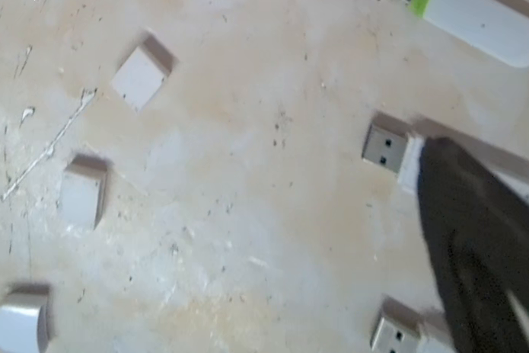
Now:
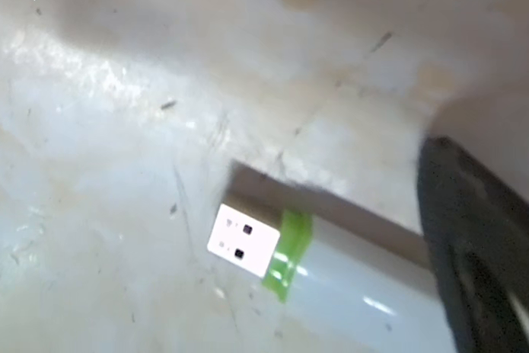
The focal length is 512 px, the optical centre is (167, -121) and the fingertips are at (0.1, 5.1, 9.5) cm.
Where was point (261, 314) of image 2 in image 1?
[395, 47]
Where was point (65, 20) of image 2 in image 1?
out of view
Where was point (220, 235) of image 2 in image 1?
out of view
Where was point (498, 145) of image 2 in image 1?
out of view
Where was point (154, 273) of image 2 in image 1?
[327, 22]
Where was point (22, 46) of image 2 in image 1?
out of view
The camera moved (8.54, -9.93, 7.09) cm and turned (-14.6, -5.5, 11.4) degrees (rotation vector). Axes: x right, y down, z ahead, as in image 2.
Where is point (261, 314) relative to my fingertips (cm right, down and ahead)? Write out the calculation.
In image 1: (395, 47)
Lens distortion: small
With the camera's turn undone = (395, 47) rotated by (14.6, 5.5, -11.4) degrees = (463, -136)
Parallax in y = -136 − 314 = -450 px
Pixels from centre = -136 − (-121) = -15 px
Depth = (focal length × move down − pixels from centre × move ahead) ÷ parallax = (512 × (-9.93) − (-15) × 7.09) ÷ (-450) = (-5084.16 − (-106.35)) ÷ (-450) = -4977.81 ÷ (-450) = 11.1 cm
Right of the camera ≈ 2.0 cm
Down from the camera ≈ 8.8 cm
From the fingertips = (right, down, depth) − fingertips = (2.0, 8.8, 11.1) − (0.1, 5.1, 9.5) = (1.9, 3.7, 1.6) cm
Would the fingertips close on that exact spot? no
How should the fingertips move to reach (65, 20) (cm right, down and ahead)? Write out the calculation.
In image 1: out of view, so can't triangulate
Depth ≈ 11.5 cm
Right of the camera ≈ -2.3 cm
Down from the camera ≈ 3.0 cm
From the fingertips = (right, down, depth) − fingertips = (-2.3, 3.0, 11.5) − (0.1, 5.1, 9.5) = (-2.4, -2.1, 2.0) cm
Would the fingertips close on that exact spot? no
